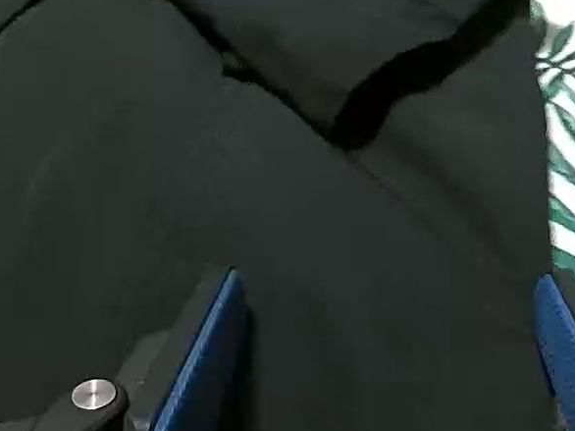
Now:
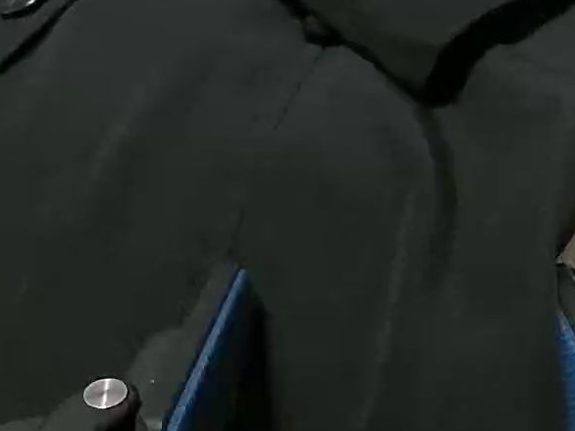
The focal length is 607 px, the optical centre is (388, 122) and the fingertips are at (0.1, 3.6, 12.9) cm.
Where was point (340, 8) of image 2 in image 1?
[259, 46]
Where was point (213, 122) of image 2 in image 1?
[134, 154]
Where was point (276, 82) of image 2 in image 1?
[197, 120]
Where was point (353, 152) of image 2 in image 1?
[274, 192]
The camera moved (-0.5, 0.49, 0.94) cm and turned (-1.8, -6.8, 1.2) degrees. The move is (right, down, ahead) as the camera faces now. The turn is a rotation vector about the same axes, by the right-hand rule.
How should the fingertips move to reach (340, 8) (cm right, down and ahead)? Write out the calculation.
Same point in image 1: (259, 46)
Lens distortion: small
Without the rotation = (259, 46) rotated by (1.8, 6.8, -1.2) degrees = (331, 30)
Shift in y = 30 - 8 = 22 px
Pixels from centre = 30 - 122 = -92 px
Depth = (focal length * move down - pixels from centre * move ahead) / shift = (607 * 0.49 - (-92) * 0.94) / 22 = (297.43 - (-86.48)) / 22 = 383.91 / 22 = 17.5 cm
Right of the camera = (x - centre x) * depth / focal length = (340 - 388) * 17.5 / 607 = -1.4 cm
Down from the camera = (y - centre y) * depth / focal length = (8 - 122) * 17.5 / 607 = -3.3 cm
From the fingertips = (right, down, depth) - fingertips = (-1.4, -3.3, 17.5) - (0.1, 3.6, 12.9) = (-1.5, -6.9, 4.6) cm
Would the fingertips close on that exact spot? no
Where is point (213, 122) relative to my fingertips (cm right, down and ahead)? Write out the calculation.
Same point in image 1: (134, 154)
Lens distortion: too large to triangulate
Estimated depth ≈ 15.7 cm
Right of the camera ≈ -4.7 cm
Down from the camera ≈ 0.0 cm
From the fingertips = (right, down, depth) - fingertips = (-4.7, 0.0, 15.7) - (0.1, 3.6, 12.9) = (-4.8, -3.6, 2.8) cm
Would the fingertips close on that exact spot? no
